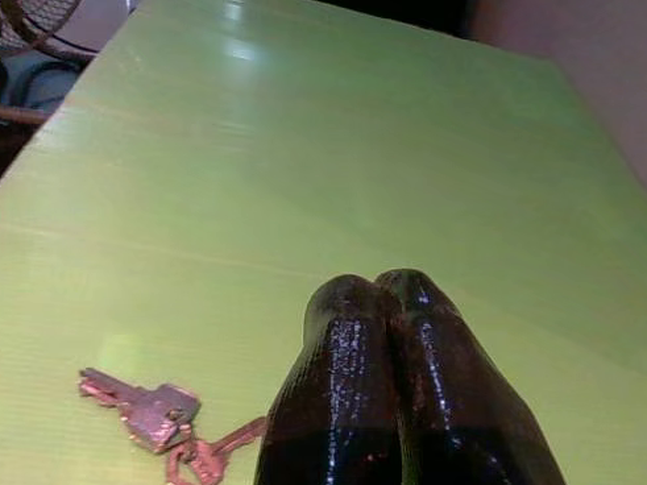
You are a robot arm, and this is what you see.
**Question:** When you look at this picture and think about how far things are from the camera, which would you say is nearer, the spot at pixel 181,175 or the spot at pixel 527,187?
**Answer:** spot at pixel 181,175

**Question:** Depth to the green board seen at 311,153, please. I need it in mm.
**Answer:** 395

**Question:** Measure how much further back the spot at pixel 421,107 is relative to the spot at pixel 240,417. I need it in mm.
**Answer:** 284

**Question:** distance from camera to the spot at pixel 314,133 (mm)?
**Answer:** 418

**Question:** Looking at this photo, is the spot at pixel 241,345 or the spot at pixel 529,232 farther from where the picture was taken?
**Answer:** spot at pixel 529,232

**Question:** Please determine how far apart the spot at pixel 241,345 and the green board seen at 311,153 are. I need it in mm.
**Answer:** 188

